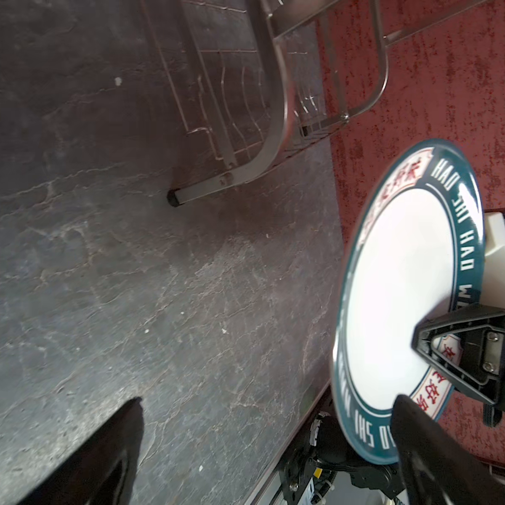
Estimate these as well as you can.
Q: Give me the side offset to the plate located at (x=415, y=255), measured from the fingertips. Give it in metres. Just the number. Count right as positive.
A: 0.096
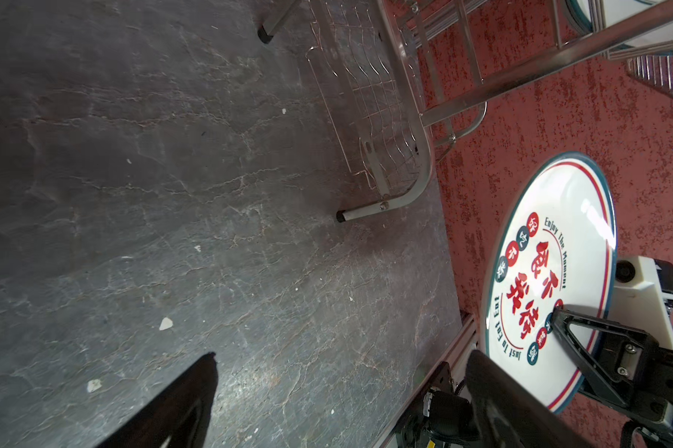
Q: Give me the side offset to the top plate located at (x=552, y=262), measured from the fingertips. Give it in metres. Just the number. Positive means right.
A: 0.183
